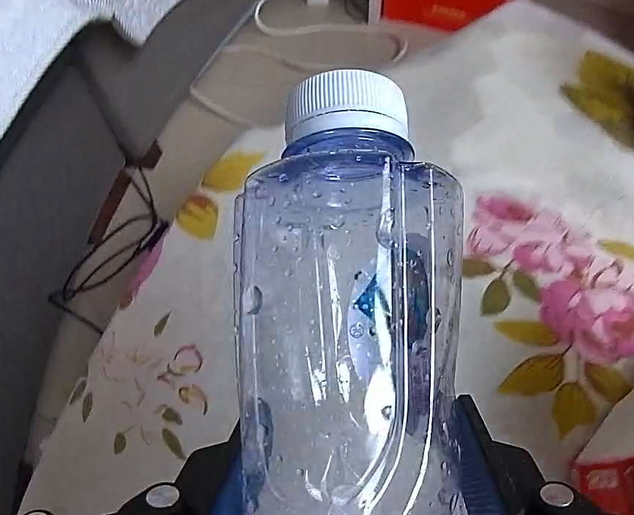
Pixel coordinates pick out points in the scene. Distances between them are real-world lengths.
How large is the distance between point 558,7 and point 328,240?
1.116 metres

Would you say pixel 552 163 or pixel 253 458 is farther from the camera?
pixel 552 163

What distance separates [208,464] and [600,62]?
0.438 meters

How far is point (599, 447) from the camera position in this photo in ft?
0.548

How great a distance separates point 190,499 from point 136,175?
0.636m

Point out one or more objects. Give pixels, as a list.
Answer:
- empty clear plastic bottle [348, 371]

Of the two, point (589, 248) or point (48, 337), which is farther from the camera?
point (48, 337)

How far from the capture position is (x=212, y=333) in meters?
0.241

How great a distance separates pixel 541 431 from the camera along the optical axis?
20.2cm

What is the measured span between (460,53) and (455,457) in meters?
0.355

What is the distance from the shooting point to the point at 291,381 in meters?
0.095

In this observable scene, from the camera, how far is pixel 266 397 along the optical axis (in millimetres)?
97

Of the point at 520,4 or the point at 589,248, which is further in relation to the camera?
the point at 520,4

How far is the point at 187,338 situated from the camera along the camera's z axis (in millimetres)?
241

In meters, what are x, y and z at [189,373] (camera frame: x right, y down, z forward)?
(-0.069, 0.061, 0.231)

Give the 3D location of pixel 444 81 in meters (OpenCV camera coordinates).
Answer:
(0.101, -0.148, 0.343)

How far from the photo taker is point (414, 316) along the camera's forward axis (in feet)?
0.319

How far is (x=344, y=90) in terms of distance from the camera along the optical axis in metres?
0.113
